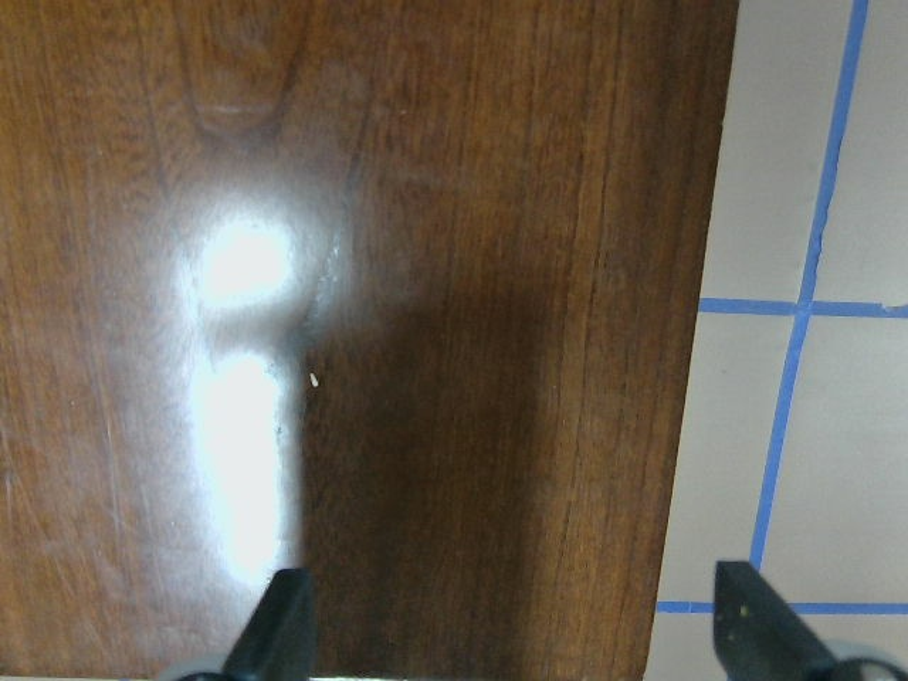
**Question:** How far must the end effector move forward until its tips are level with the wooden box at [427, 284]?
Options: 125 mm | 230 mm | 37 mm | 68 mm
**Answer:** 68 mm

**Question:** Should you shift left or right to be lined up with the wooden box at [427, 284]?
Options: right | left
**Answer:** left

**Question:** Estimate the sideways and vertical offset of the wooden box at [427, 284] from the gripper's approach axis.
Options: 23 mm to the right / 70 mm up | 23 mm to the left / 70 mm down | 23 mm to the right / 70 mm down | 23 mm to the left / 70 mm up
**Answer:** 23 mm to the left / 70 mm up

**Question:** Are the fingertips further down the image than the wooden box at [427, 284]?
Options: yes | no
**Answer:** yes

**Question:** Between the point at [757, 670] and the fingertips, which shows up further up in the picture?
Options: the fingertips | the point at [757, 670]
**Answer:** the fingertips

